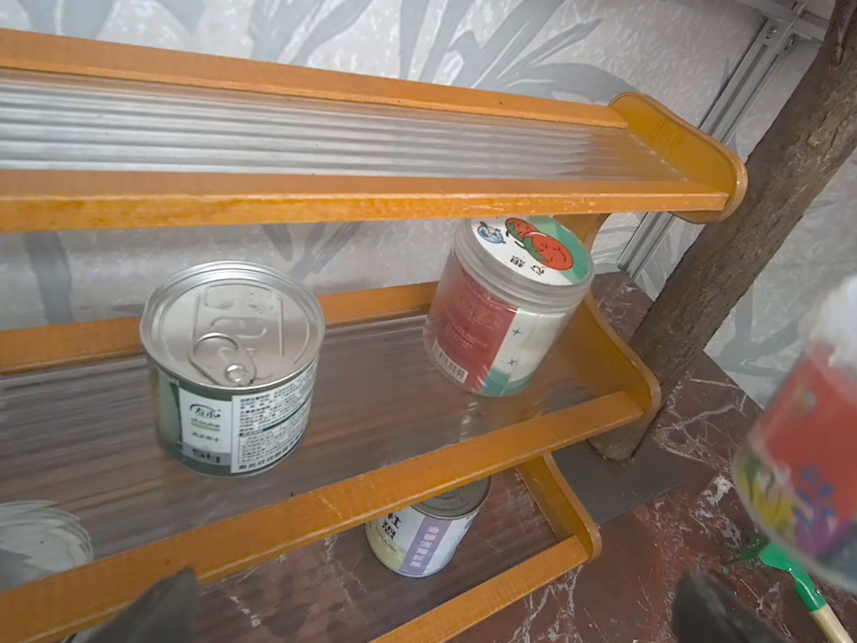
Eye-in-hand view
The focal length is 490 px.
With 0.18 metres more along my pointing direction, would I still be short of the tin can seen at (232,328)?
No

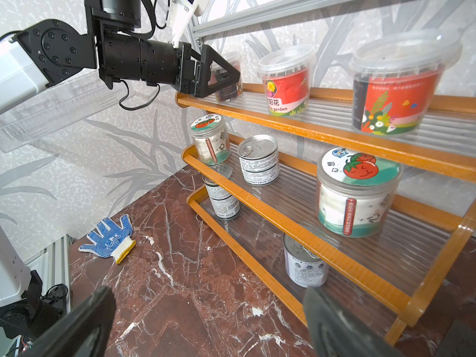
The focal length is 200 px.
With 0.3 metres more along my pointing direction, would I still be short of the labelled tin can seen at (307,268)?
No

